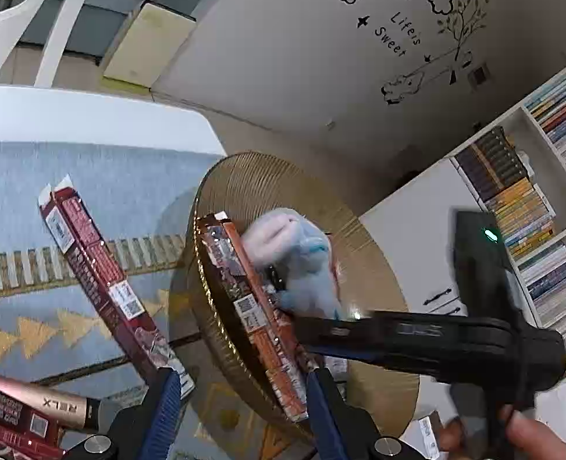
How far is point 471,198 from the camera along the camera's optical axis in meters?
1.273

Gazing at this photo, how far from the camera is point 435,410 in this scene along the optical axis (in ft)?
4.121

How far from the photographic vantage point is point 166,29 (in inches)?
57.68

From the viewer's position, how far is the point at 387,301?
0.371 m

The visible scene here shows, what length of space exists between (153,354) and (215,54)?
6.289 feet

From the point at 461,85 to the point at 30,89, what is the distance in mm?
3475

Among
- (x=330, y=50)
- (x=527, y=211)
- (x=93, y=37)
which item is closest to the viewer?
(x=527, y=211)

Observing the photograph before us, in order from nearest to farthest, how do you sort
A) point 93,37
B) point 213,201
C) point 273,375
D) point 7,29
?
point 273,375 → point 213,201 → point 7,29 → point 93,37

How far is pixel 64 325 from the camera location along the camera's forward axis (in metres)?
0.181

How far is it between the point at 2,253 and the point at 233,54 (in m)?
1.932

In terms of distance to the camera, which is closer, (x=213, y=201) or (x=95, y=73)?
(x=213, y=201)

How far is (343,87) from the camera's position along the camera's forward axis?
2.429 metres

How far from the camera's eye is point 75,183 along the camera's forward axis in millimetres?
242

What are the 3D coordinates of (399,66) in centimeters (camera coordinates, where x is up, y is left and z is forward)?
(125.8, -89.5, 242.3)

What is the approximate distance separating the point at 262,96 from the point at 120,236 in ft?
7.016

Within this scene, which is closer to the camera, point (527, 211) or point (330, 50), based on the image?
point (527, 211)

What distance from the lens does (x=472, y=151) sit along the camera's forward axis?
1.277 m

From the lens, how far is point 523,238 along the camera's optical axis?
115.8cm

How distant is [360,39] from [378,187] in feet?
6.176

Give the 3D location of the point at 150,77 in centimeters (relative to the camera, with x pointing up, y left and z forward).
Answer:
(81.8, 65.2, 165.4)

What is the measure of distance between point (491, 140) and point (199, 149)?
1.291 meters

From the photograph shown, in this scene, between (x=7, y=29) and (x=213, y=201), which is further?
(x=7, y=29)

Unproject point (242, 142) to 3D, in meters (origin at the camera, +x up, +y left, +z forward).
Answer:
(0.540, 0.237, 2.140)
